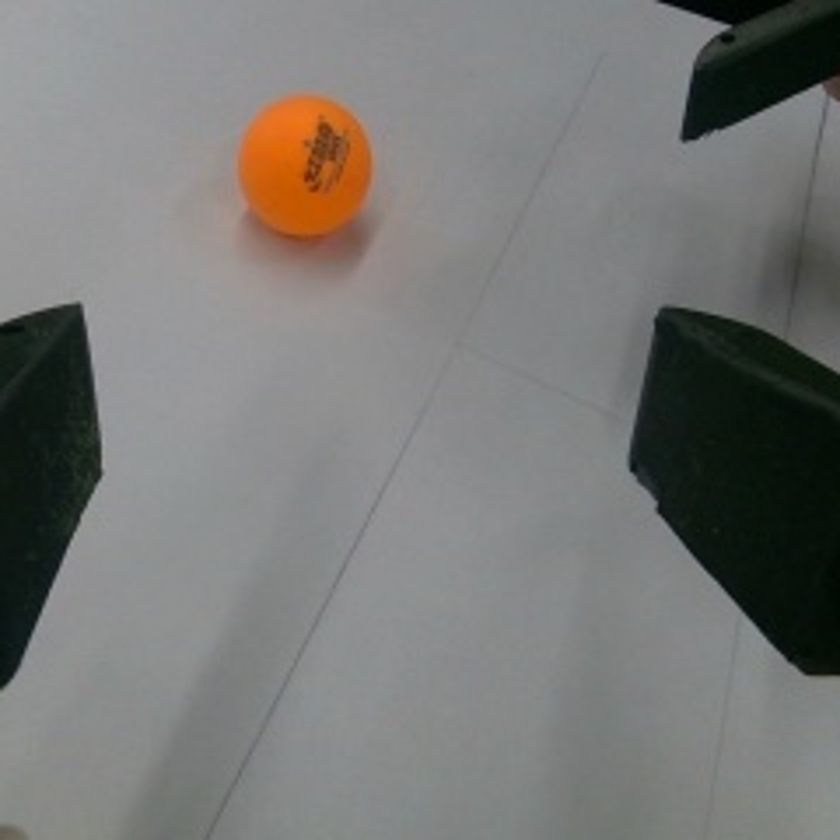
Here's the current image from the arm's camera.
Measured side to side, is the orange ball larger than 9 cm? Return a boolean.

False

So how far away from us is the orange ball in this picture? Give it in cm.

20.9

